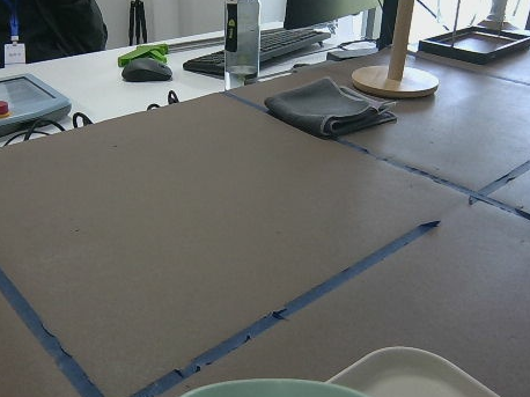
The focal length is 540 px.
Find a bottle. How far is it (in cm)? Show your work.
Position in the image: (241, 5)
Opposite edges: (225, 28), (258, 28)
Apparent size = 258 − 225 = 33 px
Actual size ≈ 6.3 cm
Depth = focal length × actual size / apparent size = 540 × 6.3 / 33 = 103.1 cm
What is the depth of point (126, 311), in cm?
36.8
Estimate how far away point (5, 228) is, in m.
0.459
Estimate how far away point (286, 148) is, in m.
0.613
